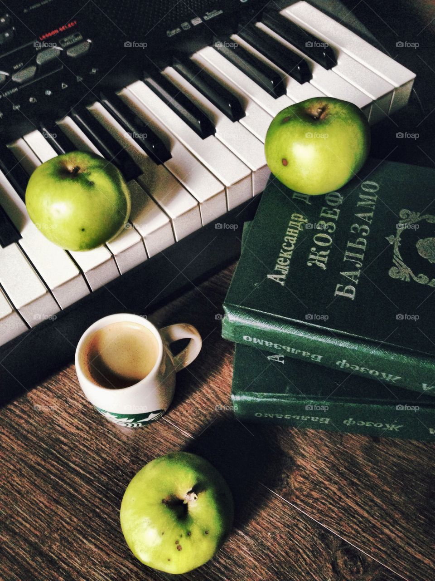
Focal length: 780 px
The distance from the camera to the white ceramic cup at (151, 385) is 54.7 cm.
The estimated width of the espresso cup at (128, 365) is 8.3 cm.
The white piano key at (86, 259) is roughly 2.6 cm across.
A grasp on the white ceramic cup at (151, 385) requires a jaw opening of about 9.1 cm.
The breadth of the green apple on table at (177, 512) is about 7.8 cm.
